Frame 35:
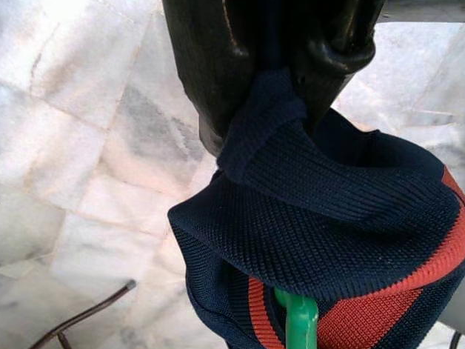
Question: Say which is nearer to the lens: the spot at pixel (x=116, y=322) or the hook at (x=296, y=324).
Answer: The hook at (x=296, y=324) is closest.

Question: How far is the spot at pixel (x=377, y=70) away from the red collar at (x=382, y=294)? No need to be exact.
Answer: It comes to 0.78 m.

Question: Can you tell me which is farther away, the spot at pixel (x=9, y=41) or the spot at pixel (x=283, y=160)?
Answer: Probably the spot at pixel (x=9, y=41).

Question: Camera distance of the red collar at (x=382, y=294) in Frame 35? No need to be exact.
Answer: Somewhere near 0.06 m.

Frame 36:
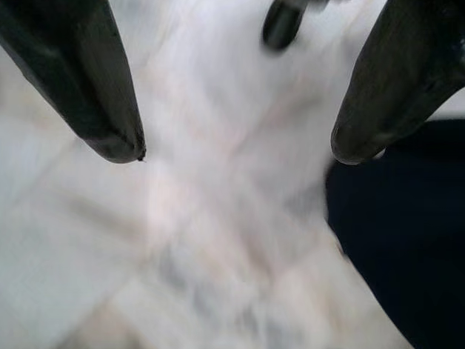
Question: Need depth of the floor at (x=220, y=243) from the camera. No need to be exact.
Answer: It's about 0.70 m away.

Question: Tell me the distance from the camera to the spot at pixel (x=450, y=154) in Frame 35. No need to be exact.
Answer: It's about 0.82 m away.

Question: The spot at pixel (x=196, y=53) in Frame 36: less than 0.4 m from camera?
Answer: no

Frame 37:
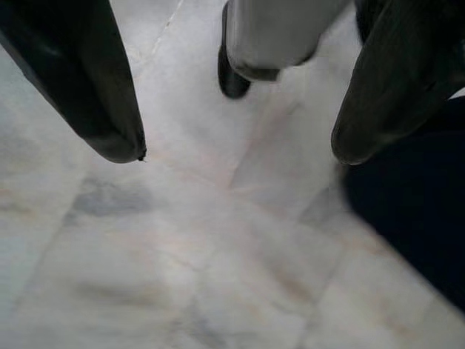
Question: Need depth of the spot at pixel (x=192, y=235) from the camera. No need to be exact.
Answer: Maybe 0.63 m.

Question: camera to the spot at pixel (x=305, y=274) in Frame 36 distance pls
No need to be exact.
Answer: Approximately 0.75 m.

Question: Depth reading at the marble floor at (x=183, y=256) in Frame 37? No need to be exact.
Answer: The marble floor at (x=183, y=256) in Frame 37 sits about 0.63 m away.

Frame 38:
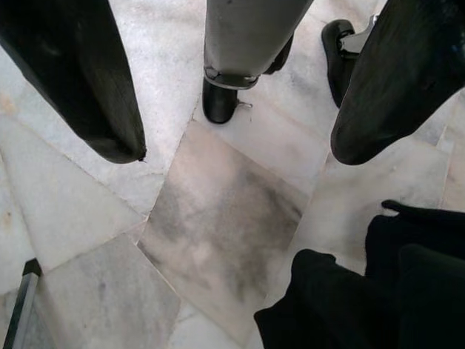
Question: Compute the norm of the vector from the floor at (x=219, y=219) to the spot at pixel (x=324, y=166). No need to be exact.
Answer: roughly 0.25 m

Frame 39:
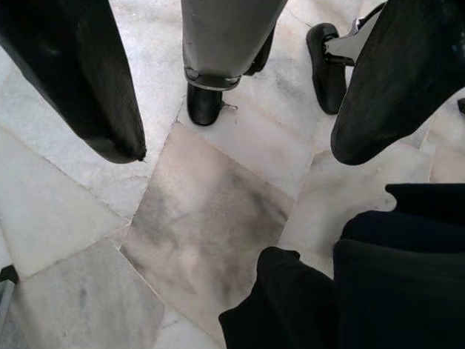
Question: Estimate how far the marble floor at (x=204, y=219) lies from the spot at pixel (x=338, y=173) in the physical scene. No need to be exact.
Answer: They're about 0.30 m apart.

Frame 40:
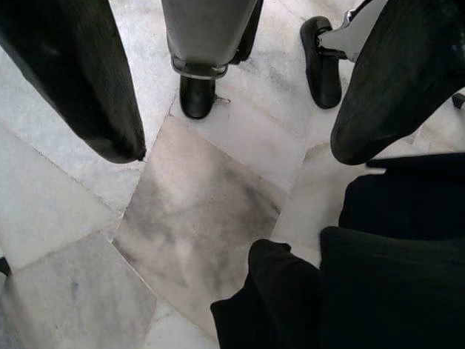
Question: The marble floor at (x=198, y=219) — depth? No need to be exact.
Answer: Close to 0.60 m.

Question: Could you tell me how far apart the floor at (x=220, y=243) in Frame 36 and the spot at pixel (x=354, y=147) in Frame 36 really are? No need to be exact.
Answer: 0.64 m

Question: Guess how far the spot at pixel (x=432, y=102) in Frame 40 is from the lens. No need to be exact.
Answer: Depth: 0.07 m.

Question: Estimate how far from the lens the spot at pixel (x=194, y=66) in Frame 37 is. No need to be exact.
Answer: Depth: 0.58 m.

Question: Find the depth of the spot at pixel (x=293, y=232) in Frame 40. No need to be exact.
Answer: The depth is 0.63 m.

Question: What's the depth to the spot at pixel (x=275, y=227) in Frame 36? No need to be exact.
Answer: Maybe 0.70 m.

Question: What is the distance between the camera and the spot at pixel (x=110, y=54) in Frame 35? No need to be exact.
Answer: It's roughly 0.68 m from the lens.

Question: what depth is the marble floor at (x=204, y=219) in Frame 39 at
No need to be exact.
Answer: Around 0.60 m.

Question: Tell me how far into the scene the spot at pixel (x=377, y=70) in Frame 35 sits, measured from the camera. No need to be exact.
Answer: Its depth is about 0.72 m.

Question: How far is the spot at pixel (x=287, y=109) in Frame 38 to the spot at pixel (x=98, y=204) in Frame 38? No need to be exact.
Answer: Straight line: 0.42 m.

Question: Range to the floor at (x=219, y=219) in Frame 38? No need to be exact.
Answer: About 0.60 m.

